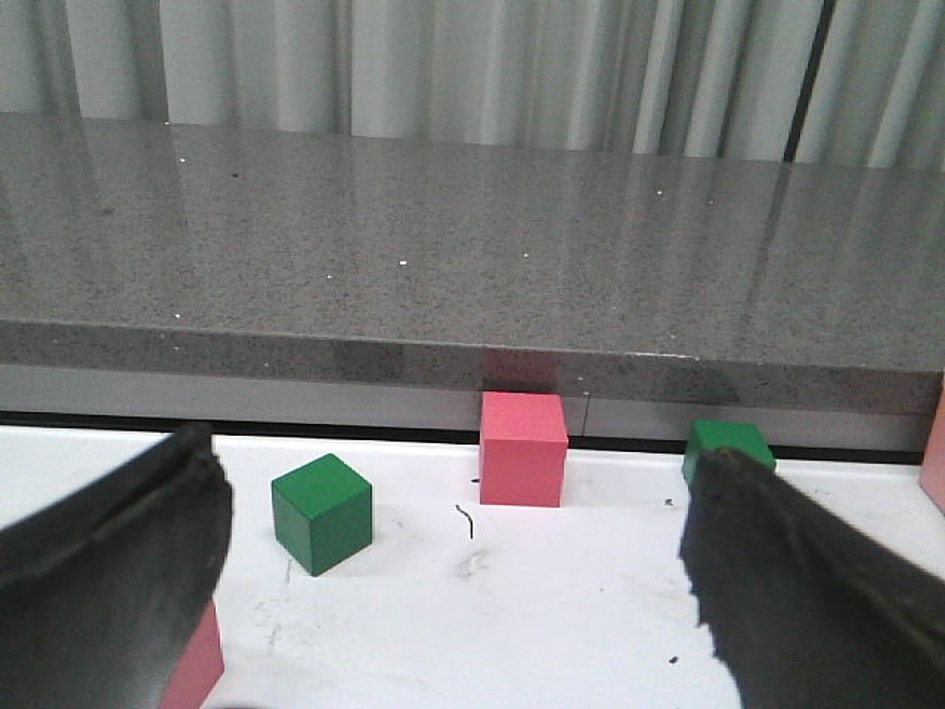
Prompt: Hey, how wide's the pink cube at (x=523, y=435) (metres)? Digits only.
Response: 0.060

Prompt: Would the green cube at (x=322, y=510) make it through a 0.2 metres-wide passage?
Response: yes

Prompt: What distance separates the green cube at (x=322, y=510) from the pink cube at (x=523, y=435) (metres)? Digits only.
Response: 0.147

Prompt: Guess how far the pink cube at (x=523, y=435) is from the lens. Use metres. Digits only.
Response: 0.511

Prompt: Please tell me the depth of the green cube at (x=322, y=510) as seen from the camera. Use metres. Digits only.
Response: 0.448

